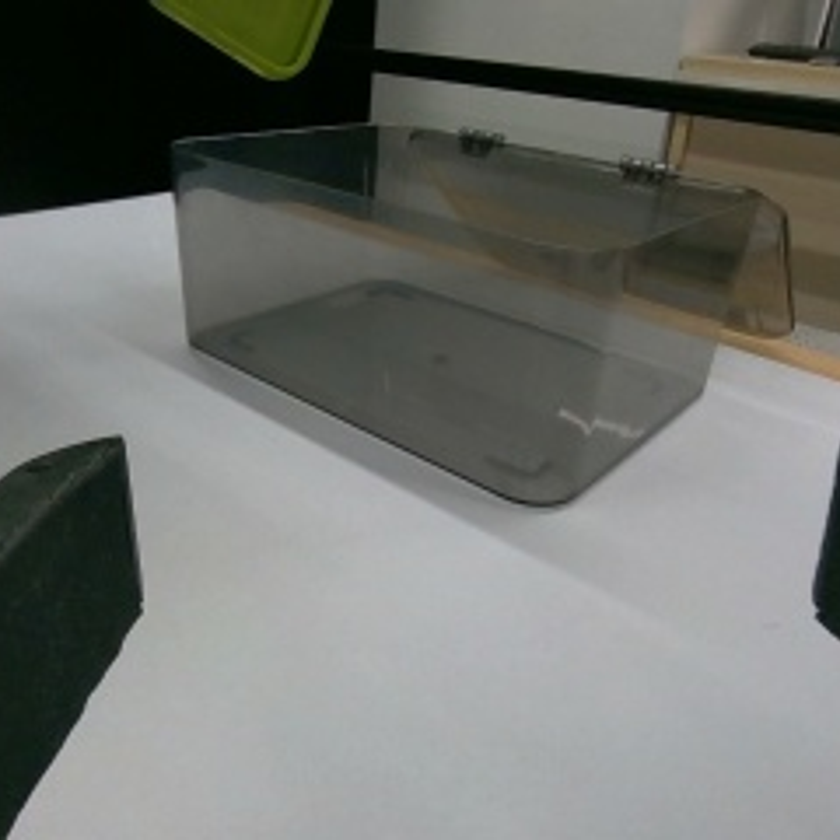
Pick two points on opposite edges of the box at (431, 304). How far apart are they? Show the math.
Real span ≈ 25.0 cm
Opposite edges: (184, 258), (710, 356)
Span in pixels = √((710 - 184)² + (356 - 258)²) = 535 px
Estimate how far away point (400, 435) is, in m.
0.308
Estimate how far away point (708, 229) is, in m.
0.294
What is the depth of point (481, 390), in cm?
27.3
